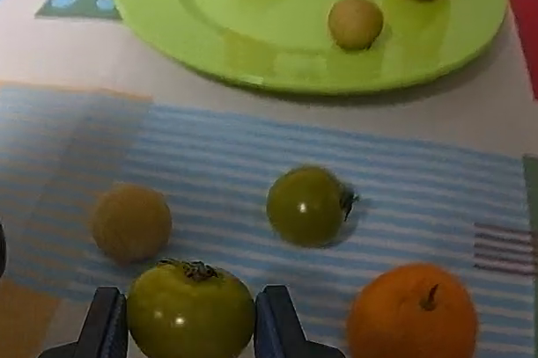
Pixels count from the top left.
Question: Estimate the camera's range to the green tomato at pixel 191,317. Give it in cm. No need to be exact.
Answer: 11 cm

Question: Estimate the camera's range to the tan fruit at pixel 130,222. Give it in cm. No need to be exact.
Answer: 18 cm

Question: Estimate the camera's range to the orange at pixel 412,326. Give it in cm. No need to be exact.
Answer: 13 cm

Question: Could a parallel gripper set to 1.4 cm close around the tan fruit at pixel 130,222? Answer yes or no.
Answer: no

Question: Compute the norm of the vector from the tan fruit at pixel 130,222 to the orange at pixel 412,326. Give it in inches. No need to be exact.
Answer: 4 in

